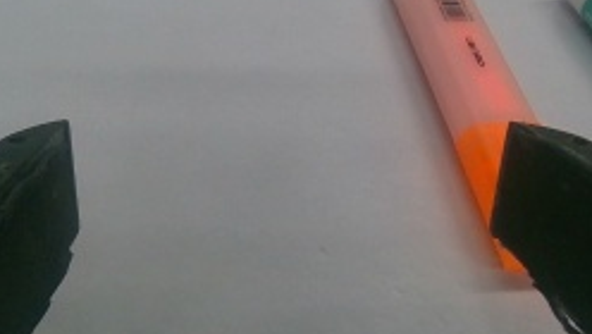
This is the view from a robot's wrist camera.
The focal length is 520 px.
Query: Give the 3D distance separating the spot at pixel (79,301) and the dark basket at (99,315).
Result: I can't answer that: there isn't a dark basket in the photo.
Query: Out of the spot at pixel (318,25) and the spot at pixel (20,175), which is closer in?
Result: The spot at pixel (20,175), I think.
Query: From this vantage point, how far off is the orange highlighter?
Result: I'd estimate 16.3 centimetres.
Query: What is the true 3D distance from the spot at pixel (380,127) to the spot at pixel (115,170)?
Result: I get 8.2 centimetres.
